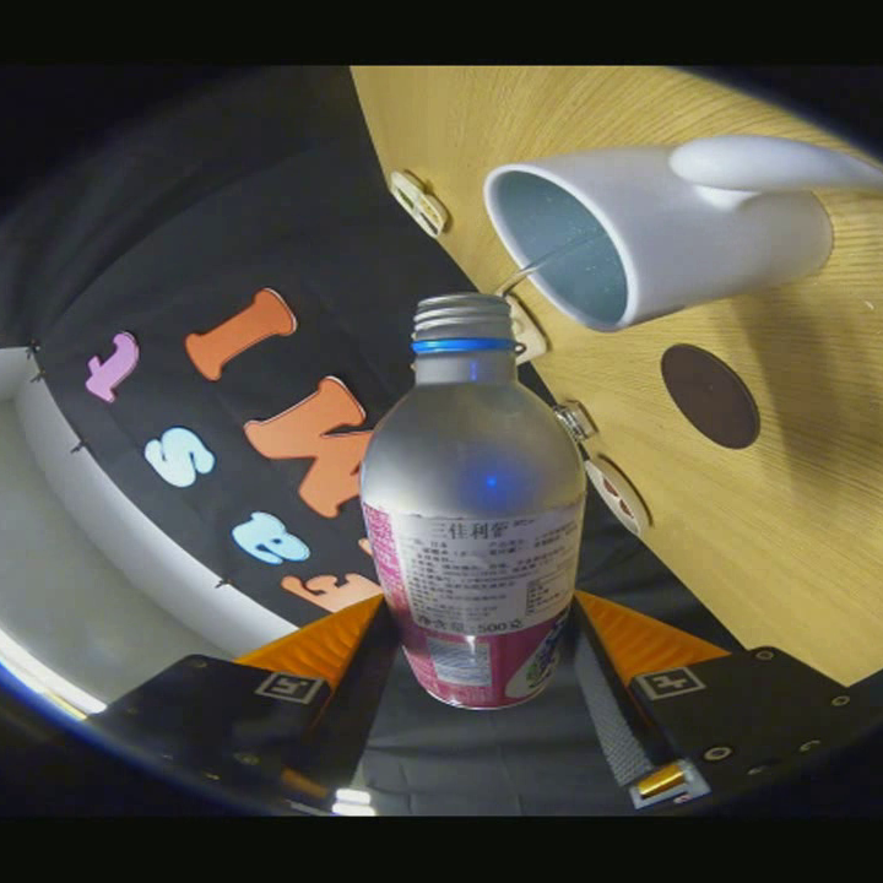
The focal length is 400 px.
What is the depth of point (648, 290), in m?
0.071
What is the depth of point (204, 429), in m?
0.703
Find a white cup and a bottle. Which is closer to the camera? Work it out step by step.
White cup: pixel (705, 212), depth ≈ 6.1 cm
Bottle: pixel (471, 467), depth ≈ 9.0 cm
Depths: 6.1 < 9.0
Closer: white cup
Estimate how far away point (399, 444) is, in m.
0.096
